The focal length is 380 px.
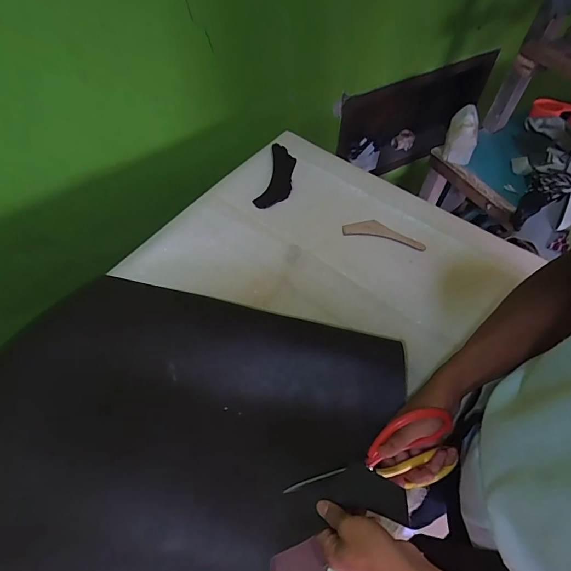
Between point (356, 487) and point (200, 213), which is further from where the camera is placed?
point (200, 213)

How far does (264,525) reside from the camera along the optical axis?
45.1 centimetres

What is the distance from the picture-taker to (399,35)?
1134 mm

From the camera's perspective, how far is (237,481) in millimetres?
482

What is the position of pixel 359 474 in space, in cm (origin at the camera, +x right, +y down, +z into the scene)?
(8.6, 22.1, 44.5)

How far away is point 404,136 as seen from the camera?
154.2 centimetres

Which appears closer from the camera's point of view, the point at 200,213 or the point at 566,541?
the point at 566,541

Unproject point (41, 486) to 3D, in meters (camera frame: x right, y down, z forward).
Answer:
(-0.301, 0.248, 0.471)

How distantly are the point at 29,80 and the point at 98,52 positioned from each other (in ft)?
0.475

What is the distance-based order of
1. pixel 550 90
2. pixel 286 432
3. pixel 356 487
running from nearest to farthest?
pixel 356 487 < pixel 286 432 < pixel 550 90

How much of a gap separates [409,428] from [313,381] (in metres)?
0.154

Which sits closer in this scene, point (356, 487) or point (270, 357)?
point (356, 487)

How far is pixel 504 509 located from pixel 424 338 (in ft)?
0.925

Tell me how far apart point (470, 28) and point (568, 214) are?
796mm

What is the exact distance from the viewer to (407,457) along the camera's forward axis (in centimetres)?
47.1

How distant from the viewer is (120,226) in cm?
118.4

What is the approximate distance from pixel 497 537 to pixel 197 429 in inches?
14.11

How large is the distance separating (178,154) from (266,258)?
0.625 m

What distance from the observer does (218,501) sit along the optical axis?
1.538 ft

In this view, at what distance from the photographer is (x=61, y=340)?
0.544m

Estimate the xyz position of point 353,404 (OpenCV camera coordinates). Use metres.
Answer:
(0.094, 0.164, 0.527)

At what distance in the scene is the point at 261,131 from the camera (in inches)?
50.06

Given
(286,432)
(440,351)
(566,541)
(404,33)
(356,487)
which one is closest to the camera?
(566,541)
